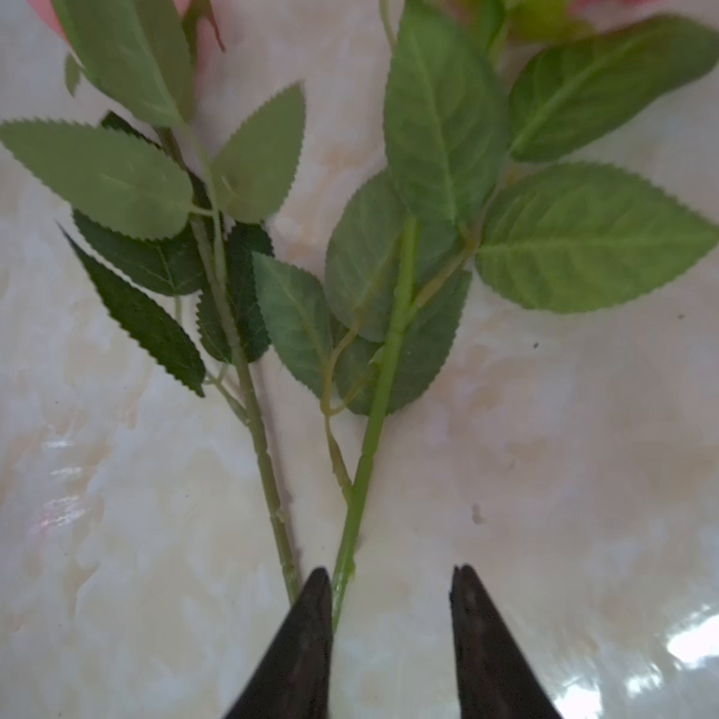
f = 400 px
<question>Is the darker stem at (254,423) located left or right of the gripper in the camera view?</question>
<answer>left</answer>
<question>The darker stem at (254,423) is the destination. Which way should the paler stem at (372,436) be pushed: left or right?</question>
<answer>left</answer>
